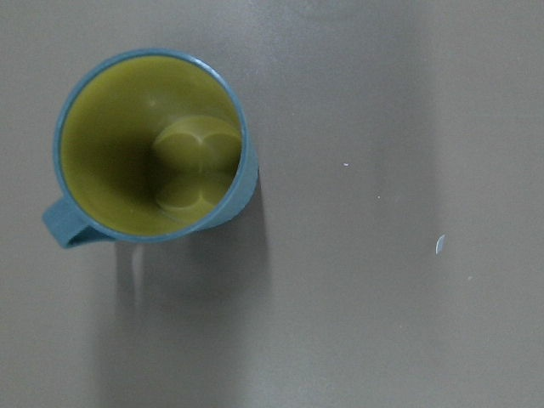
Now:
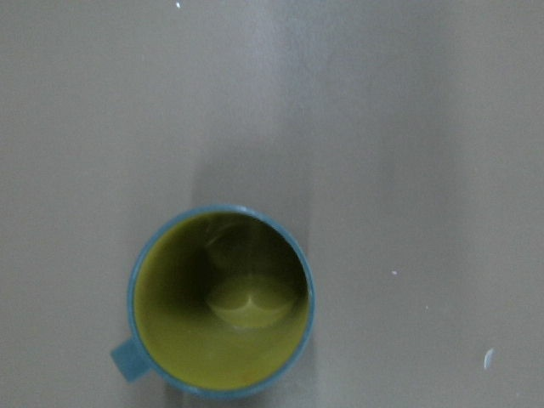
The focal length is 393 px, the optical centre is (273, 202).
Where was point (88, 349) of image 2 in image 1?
[37, 256]
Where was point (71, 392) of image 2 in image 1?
[21, 300]
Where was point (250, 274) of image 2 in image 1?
[201, 172]
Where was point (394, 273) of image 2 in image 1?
[346, 165]
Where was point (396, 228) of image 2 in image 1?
[347, 119]
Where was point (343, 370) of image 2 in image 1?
[298, 262]
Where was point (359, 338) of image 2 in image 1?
[312, 230]
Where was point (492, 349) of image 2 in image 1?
[445, 235]
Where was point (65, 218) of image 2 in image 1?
[10, 124]
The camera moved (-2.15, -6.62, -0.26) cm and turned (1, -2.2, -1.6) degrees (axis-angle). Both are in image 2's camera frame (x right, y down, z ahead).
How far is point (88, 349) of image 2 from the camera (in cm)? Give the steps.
Same point in image 1: (37, 256)
Lens distortion: small
With the camera's turn undone = (37, 256) rotated by (-1, 2.2, 1.6) degrees = (55, 255)
Disparity in y = 255 − 349 = -94 px
Pixels from centre = 255 − 202 = 53 px
Depth = (focal length × move down − pixels from centre × move ahead) ÷ disparity = (393 × (-6.62) − 53 × (-0.26)) ÷ (-94) = (-2601.66 − (-13.78)) ÷ (-94) = -2587.88 ÷ (-94) = 27.5 cm
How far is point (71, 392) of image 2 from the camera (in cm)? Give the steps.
Same point in image 1: (21, 300)
Lens distortion: small
With the camera's turn undone = (21, 300) rotated by (-1, 2.2, 1.6) degrees = (38, 298)
Disparity in y = 298 − 392 = -94 px
Pixels from centre = 298 − 202 = 96 px
Depth = (focal length × move down − pixels from centre × move ahead) ÷ disparity = (393 × (-6.62) − 96 × (-0.26)) ÷ (-94) = (-2601.66 − (-24.96)) ÷ (-94) = -2576.7 ÷ (-94) = 27.4 cm
